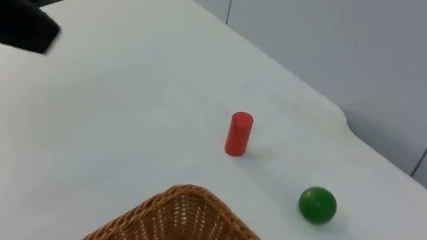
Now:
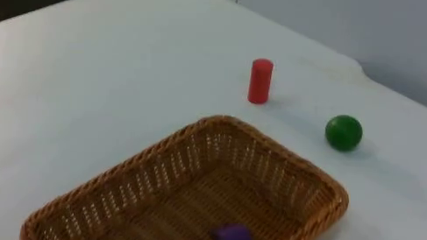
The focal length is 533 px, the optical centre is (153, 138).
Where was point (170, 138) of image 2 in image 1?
[135, 211]
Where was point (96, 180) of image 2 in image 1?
out of view
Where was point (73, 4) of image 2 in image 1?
[53, 11]
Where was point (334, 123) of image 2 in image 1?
[309, 194]
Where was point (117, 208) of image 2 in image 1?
out of view
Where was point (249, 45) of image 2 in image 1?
[233, 80]
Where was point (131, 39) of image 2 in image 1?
[110, 62]
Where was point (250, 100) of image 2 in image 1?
[227, 151]
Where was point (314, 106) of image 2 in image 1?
[292, 163]
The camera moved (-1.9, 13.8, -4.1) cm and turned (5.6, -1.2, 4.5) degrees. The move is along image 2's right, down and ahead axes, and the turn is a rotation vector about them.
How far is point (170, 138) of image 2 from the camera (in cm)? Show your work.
Match in image 1: (135, 211)
Lens distortion: small
With the camera's turn undone = (135, 211) rotated by (-5.6, 1.2, -4.5) degrees = (154, 266)
Disparity in y = 266 - 138 = 128 px
Pixels from centre = 266 - 138 = 128 px
Depth = (focal length * move down - pixels from centre * move ahead) / disparity = (533 * 13.8 - 128 * (-4.1)) / 128 = (7355.4 - (-524.8)) / 128 = 7880.2 / 128 = 61.6 cm
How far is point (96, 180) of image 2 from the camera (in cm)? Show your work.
Match in image 1: out of view, so can't triangulate
Estimated depth: about 56.4 cm
